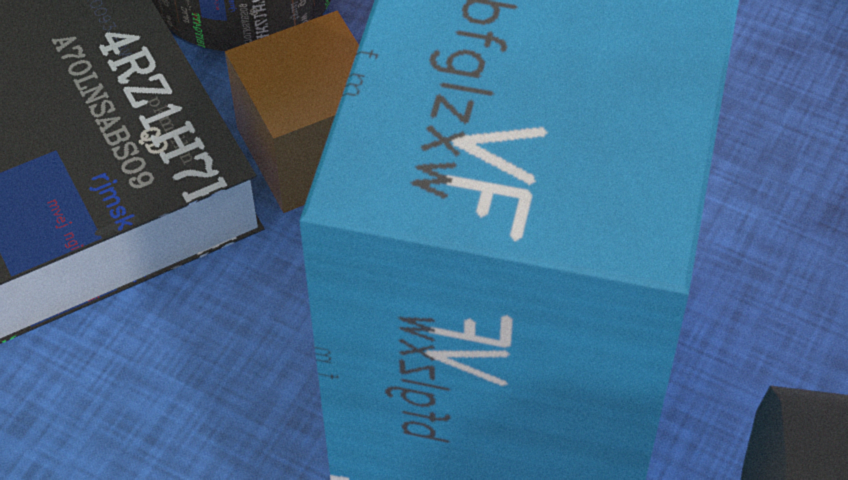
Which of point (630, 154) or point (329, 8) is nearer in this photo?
point (630, 154)

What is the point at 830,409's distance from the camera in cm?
27.7

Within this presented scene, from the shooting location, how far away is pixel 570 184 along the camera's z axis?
0.238m

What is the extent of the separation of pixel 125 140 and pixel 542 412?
1.065 feet

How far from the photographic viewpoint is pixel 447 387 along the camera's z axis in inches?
10.43

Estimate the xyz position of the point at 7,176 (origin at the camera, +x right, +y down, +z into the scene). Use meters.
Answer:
(-0.140, -0.021, 0.551)

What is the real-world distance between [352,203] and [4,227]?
329 mm

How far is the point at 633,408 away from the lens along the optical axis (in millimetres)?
257

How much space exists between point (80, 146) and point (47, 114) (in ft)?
0.063

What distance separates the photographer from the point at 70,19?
1.939 ft

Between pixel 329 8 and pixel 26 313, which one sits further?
pixel 329 8

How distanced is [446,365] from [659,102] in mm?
53

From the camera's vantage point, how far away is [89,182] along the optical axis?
1.802ft

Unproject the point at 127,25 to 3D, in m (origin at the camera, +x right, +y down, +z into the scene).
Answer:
(-0.106, -0.077, 0.589)

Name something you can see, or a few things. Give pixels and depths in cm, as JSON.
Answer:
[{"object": "cube", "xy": [291, 100], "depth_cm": 55.5}]

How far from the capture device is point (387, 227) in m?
0.234

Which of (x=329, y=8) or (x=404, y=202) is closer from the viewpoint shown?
(x=404, y=202)

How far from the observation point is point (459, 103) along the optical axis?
0.246 m
